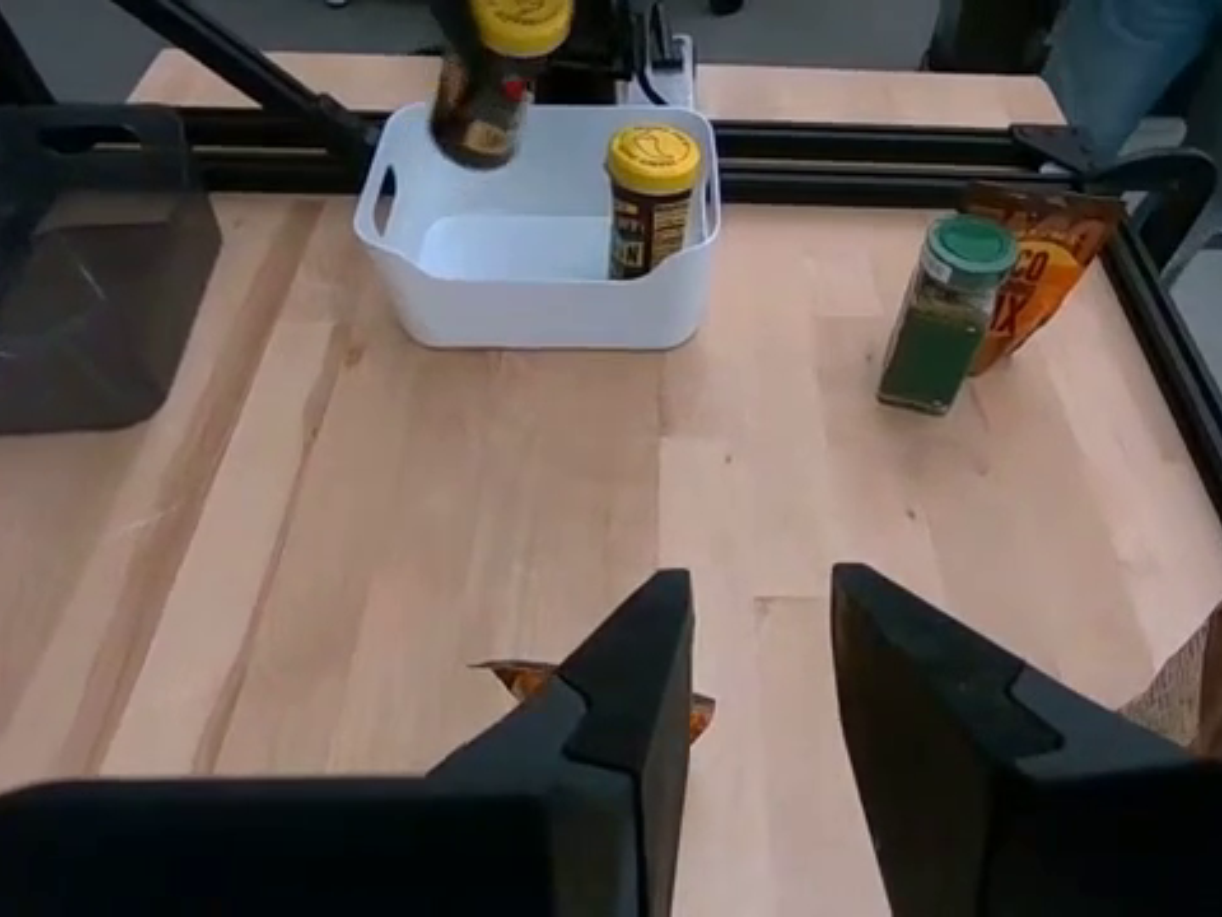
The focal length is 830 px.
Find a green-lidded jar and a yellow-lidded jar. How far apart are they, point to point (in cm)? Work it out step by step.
Green-lidded jar: at (966, 258), depth ≈ 39.7 cm
Yellow-lidded jar: at (655, 156), depth ≈ 43.2 cm
Offset in the image plane ≈ 16.3 cm
Depth offset = 43.2 − 39.7 = 3.5 cm
Straight-line distance = √(offset in the image plane² + depth offset²) = √(16.3² + 3.5²) = 16.7 cm
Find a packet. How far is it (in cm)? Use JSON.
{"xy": [1062, 225], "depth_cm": 41.7}
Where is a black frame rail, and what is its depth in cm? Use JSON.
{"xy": [281, 149], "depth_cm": 58.0}
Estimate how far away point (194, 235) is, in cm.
50.2
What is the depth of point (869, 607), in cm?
9.2
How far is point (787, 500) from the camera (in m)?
0.438
